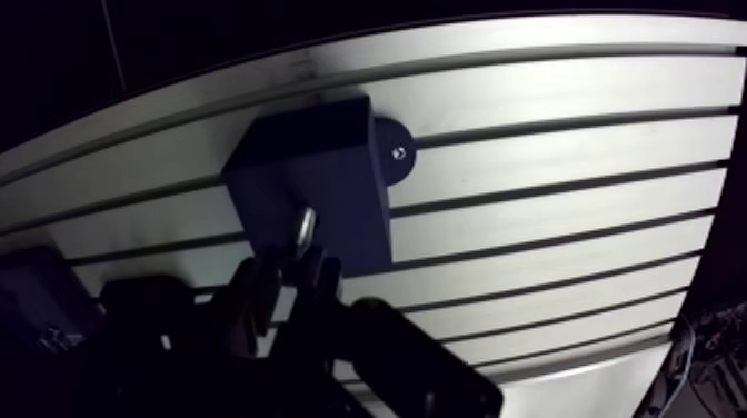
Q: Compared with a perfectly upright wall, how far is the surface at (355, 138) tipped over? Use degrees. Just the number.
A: 2
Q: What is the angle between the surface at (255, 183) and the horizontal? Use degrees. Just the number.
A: 1
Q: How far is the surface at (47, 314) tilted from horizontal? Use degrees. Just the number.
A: 2
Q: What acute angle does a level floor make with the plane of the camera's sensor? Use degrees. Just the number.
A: 34
